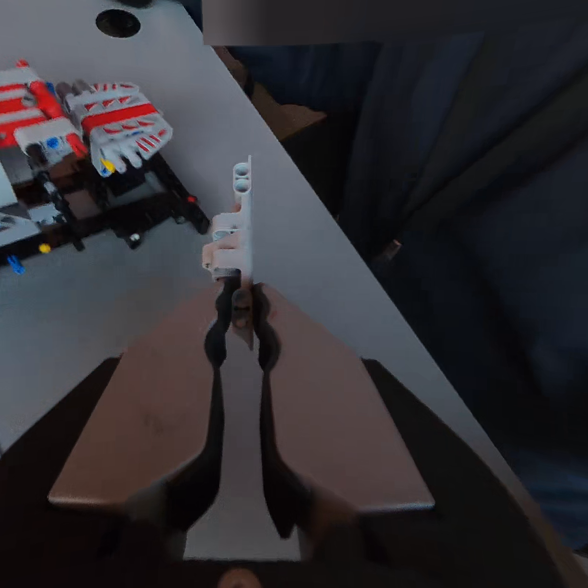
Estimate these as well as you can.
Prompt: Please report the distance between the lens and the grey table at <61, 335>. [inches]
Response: 7.8 in

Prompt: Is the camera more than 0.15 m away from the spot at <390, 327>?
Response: Yes

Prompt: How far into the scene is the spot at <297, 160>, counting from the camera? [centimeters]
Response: 40.7 cm

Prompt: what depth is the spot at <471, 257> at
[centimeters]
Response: 28.8 cm

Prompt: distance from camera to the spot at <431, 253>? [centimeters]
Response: 30.5 cm

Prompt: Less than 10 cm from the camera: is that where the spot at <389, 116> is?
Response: No

